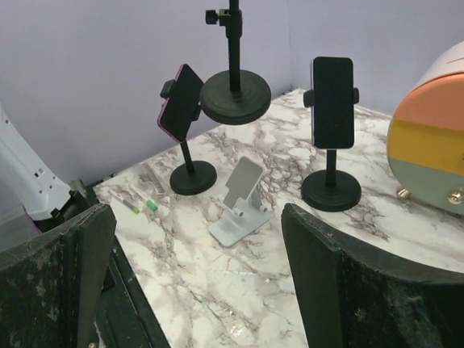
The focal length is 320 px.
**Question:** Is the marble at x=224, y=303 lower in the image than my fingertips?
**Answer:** yes

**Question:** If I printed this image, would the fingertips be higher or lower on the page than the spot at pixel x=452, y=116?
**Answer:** lower

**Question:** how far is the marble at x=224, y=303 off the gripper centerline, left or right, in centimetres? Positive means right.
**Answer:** 3.2

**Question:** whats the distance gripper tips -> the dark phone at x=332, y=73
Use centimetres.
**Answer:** 43.4

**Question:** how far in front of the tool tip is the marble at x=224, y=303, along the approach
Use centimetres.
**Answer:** 7.7

